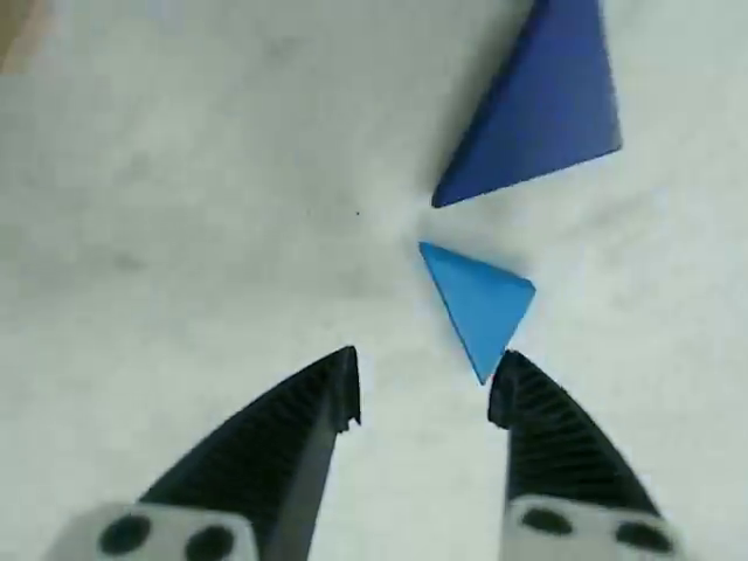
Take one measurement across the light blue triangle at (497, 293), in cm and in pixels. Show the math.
Actual size: about 2.5 cm
Endpoints: (449, 314), (528, 280)
Size in the image = sqrt((528 - 449)^2 + (314 - 280)^2) = 86 px
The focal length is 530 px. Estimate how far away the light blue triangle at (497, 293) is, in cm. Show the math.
Depth = focal length * actual size / size in the image = 530 * 2.5 / 86 = 15.4 cm
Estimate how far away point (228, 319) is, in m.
0.158
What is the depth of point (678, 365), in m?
0.165
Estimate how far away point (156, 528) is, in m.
0.073
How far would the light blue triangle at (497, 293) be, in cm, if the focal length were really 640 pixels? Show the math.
Depth = focal length * actual size / size in the image = 640 * 2.5 / 86 = 18.6 cm
